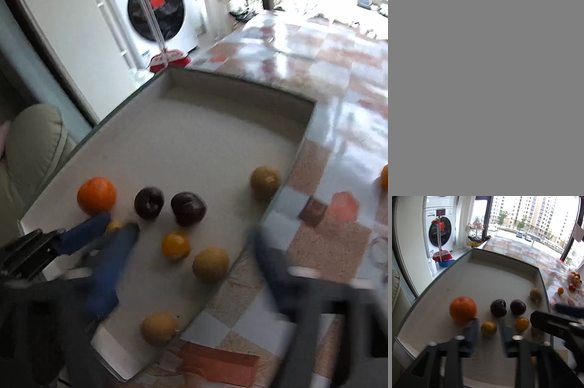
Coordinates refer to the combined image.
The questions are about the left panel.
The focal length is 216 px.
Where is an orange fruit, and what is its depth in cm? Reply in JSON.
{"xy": [175, 245], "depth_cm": 15.2}
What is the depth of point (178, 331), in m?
0.121
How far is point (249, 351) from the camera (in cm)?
11.2
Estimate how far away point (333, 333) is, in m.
0.100
